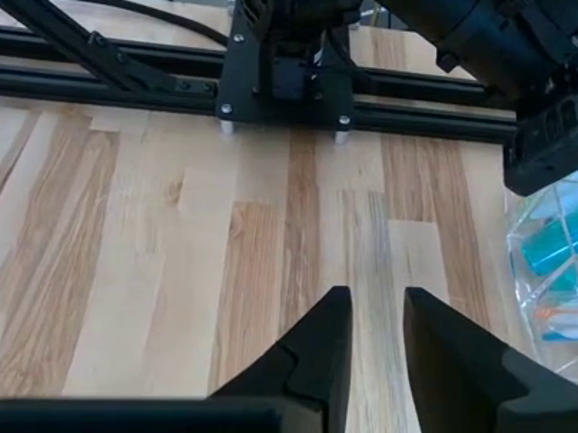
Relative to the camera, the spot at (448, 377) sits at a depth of 70 millimeters.
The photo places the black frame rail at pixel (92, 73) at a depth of 421 millimeters.
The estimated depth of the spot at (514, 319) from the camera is 345 millimeters.
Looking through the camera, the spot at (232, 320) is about 333 millimeters away.
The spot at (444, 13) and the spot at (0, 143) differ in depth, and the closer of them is the spot at (444, 13).
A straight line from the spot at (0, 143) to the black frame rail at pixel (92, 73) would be 95 millimeters long.
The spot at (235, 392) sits 61 millimeters from the camera.
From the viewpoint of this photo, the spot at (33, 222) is 370 millimeters away.
